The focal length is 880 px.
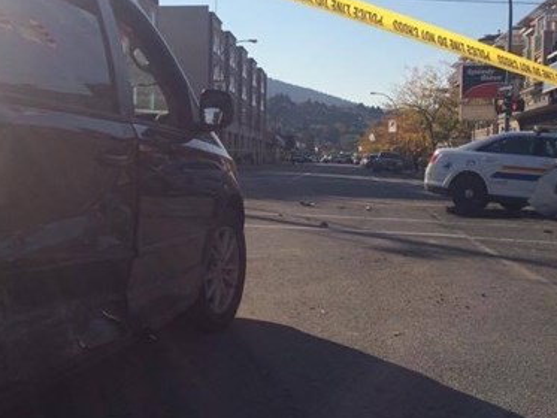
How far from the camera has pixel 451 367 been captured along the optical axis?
17.5 ft

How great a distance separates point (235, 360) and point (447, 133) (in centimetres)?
7568

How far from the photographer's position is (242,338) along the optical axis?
592 centimetres

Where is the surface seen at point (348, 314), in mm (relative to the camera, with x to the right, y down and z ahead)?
(537, 810, 6826)

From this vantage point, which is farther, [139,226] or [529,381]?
[529,381]

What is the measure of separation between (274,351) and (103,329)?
1925mm

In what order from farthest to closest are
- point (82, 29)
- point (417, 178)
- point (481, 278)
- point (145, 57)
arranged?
1. point (417, 178)
2. point (481, 278)
3. point (145, 57)
4. point (82, 29)

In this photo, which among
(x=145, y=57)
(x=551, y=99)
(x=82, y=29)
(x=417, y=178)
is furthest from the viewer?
(x=417, y=178)

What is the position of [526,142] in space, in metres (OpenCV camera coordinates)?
(4.48, -1.20, 16.32)

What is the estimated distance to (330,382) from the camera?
16.2ft

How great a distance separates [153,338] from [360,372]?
1281 mm

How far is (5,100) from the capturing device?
3.12 meters

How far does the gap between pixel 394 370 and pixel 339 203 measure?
14972 millimetres

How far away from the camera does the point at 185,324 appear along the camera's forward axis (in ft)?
19.4

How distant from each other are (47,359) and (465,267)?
6.76 m

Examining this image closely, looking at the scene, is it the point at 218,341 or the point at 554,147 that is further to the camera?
the point at 554,147

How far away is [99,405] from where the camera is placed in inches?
171

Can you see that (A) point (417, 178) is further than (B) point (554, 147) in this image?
Yes

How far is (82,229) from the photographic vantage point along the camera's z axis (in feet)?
11.9

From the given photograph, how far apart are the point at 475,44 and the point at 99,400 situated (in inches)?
506

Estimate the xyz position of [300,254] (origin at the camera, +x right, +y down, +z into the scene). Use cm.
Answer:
(25, 52, 1019)

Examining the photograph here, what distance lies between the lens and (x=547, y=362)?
5.54m

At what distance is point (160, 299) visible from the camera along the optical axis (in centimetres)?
464
